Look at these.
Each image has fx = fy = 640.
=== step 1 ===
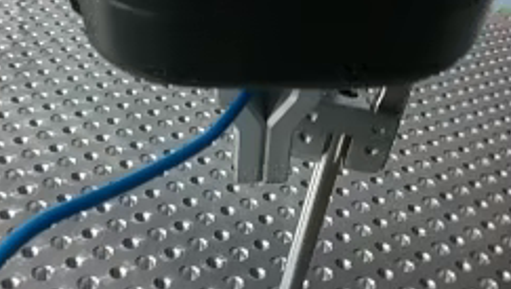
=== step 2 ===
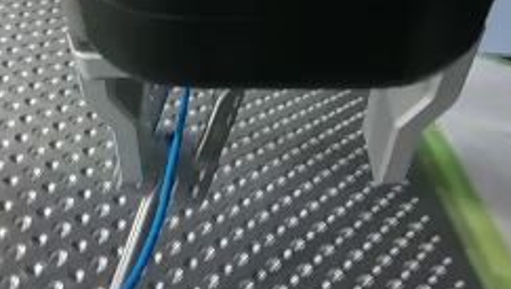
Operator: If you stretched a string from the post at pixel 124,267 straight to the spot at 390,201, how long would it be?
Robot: Around 27.6cm
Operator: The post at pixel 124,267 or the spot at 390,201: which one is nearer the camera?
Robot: The post at pixel 124,267
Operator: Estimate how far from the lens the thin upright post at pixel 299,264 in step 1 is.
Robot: Around 21.8cm
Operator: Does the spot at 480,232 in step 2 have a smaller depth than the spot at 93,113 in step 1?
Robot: No
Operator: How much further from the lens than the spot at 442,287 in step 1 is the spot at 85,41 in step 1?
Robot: Around 15.6cm
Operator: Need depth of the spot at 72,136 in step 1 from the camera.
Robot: Around 35.8cm
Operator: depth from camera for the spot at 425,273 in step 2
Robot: Around 41.6cm
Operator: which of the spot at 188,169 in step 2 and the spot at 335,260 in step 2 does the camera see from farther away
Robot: The spot at 335,260 in step 2
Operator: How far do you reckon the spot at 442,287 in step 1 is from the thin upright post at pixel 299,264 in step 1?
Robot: Around 12.1cm
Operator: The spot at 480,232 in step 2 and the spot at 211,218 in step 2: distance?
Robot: Around 21.6cm
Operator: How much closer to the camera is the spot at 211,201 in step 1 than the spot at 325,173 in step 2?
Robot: 13.7cm
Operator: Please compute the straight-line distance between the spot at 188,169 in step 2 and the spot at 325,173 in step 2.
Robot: Around 27.5cm
